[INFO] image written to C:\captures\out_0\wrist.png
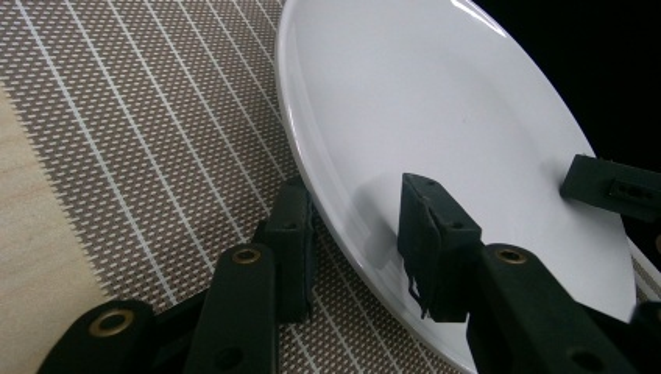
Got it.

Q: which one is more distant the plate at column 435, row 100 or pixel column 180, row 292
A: plate at column 435, row 100
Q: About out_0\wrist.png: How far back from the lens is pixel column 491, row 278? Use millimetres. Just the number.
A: 64
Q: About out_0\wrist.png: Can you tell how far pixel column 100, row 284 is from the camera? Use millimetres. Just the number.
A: 86
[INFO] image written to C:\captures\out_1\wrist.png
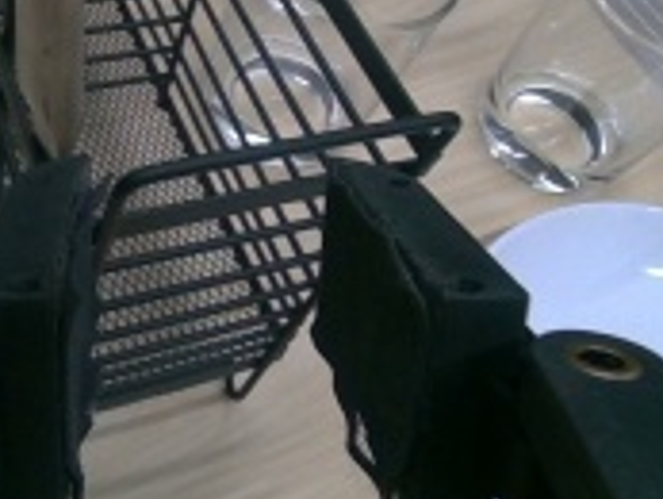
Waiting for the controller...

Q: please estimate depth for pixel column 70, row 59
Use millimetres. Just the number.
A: 107
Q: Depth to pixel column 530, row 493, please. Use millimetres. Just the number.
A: 79
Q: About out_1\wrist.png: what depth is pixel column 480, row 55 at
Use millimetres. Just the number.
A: 407
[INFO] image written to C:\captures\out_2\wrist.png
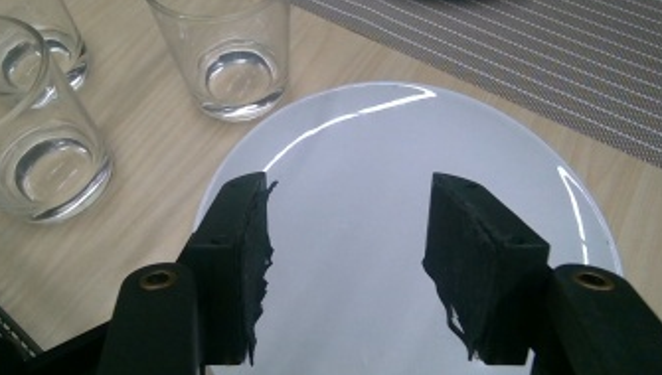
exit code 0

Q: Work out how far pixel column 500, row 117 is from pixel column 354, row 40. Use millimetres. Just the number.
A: 117
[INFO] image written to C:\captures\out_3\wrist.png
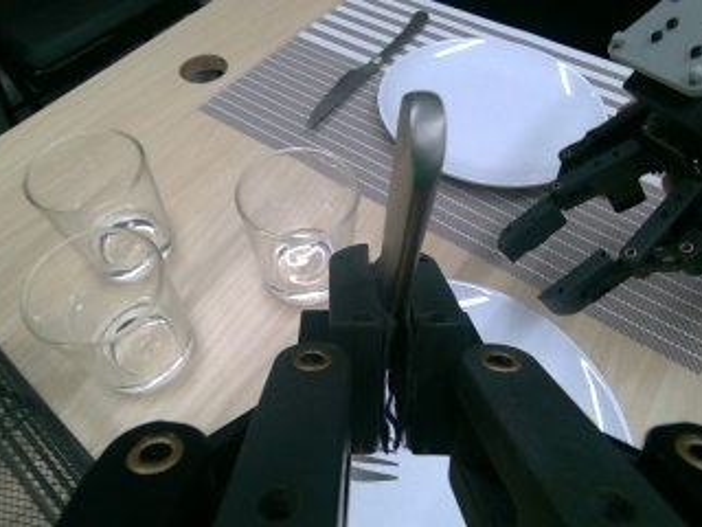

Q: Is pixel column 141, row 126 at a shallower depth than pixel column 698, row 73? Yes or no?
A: No.
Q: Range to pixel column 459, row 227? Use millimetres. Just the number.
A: 375
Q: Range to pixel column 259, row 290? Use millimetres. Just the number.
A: 342
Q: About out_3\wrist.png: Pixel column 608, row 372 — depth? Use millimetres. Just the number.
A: 311
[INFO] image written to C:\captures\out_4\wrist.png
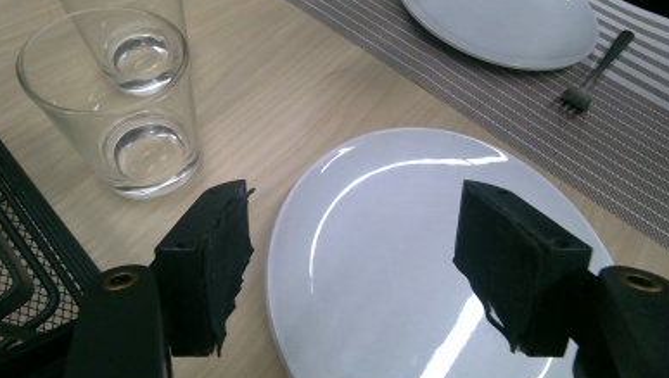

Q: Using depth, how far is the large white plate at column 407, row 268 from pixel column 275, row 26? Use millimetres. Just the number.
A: 236
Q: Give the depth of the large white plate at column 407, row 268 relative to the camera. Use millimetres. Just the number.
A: 227
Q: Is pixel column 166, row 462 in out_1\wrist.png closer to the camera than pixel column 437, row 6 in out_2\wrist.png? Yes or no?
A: Yes.
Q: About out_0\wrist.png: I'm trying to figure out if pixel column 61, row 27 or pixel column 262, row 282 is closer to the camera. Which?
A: pixel column 262, row 282
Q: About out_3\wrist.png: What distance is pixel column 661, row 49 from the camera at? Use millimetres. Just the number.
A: 202
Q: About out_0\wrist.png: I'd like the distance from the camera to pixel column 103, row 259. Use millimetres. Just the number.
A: 88
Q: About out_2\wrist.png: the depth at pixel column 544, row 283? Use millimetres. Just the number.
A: 75
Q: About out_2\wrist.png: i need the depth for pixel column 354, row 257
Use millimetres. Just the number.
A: 223
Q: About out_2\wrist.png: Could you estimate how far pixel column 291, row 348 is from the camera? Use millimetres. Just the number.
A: 198
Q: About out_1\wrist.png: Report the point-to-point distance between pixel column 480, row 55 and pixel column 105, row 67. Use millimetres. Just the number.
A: 179
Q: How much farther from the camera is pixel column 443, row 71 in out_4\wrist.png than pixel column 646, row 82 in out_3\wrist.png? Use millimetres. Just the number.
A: 108
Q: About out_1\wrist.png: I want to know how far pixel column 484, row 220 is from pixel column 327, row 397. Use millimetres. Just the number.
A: 108
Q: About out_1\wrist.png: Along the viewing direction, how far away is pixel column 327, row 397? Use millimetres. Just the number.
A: 287
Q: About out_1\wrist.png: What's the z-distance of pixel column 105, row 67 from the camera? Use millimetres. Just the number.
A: 324
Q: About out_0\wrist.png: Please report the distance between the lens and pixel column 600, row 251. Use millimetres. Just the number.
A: 177
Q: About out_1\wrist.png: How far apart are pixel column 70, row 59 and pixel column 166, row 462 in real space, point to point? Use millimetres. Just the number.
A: 174
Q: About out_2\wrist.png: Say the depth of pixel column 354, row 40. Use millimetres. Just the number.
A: 302
